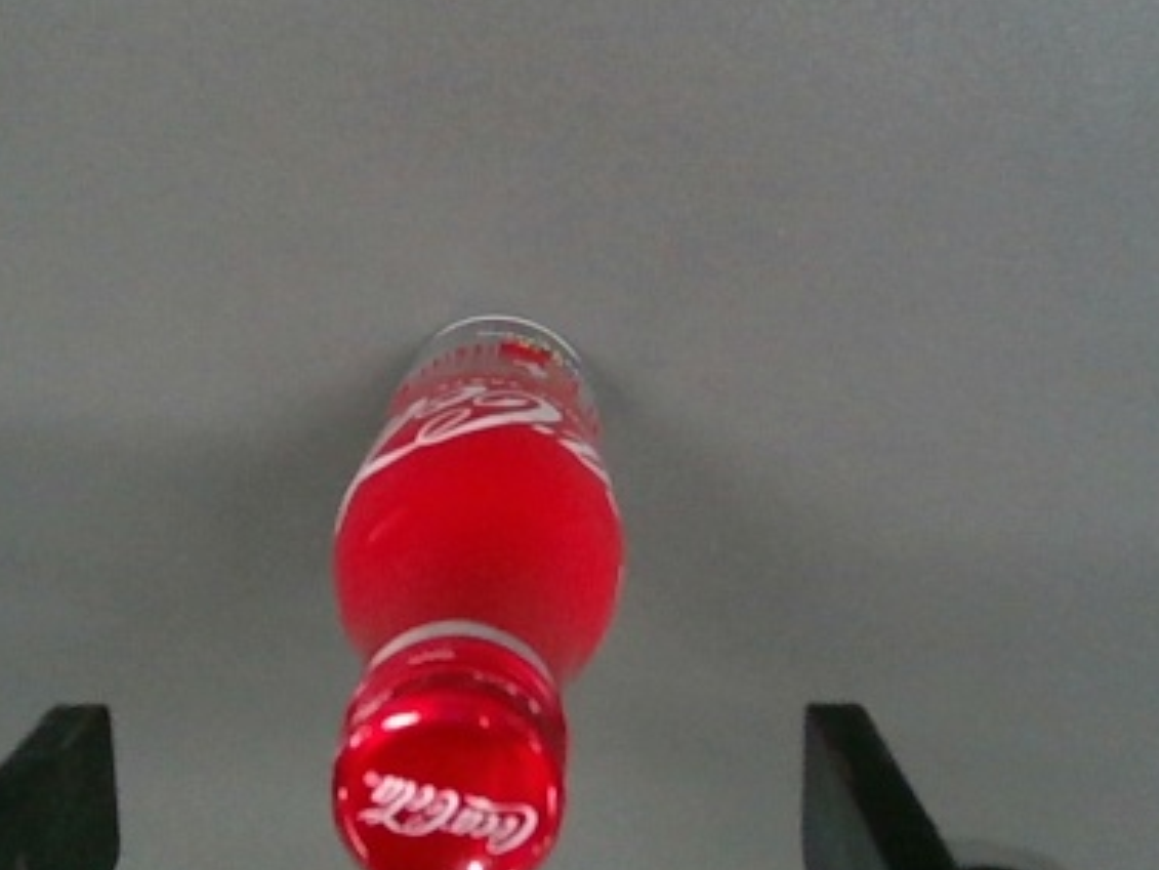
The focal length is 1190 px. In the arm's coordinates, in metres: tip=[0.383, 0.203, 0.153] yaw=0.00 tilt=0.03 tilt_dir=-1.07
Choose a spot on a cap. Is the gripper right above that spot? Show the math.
Cap: pixel (456, 736)
Spot straight below the gripper: (447, 728)
Offset right in the picture ≈ 0.002 m
Offset up in the picture ≈ 0.006 m
Picture right, in the arm's axes = (cos(yaw), sin(yaw)) = (cos(0.00), sin(0.00)) = (1.000, 0.000)
Picture up, in the arm's axes = (-sin(yaw), cos(yaw)) = (0.000, 1.000)
Move = offset right × picture right + offset up × picture up = 0.002 × (1.000, 0.000) + 0.006 × (0.000, 1.000) = (0.002, 0.006) m
New position = tip + move = (0.383, 0.203) + (0.002, 0.006) = (0.385, 0.209) m
Length of the move = √(0.002² + 0.006²) = 0.006 m
Lined up (within 0.02 m)? 0.006 < 0.02, so yes
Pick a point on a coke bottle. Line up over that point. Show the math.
Coke bottle: pixel (478, 521)
Spot straight below the gripper: (447, 728)
Offset right in the picture ≈ 0.003 m
Offset up in the picture ≈ 0.016 m
Picture right, in the arm's axes = (cos(yaw), sin(yaw)) = (cos(0.00), sin(0.00)) = (1.000, 0.000)
Picture up, in the arm's axes = (-sin(yaw), cos(yaw)) = (0.000, 1.000)
Move = offset right × picture right + offset up × picture up = 0.003 × (1.000, 0.000) + 0.016 × (0.000, 1.000) = (0.003, 0.016) m
New position = tip + move = (0.383, 0.203) + (0.003, 0.016) = (0.386, 0.219) m
Length of the move = √(0.003² + 0.016²) = 0.016 m
Lined up before moving (within 0.02 m)? 0.016 < 0.02, so yes
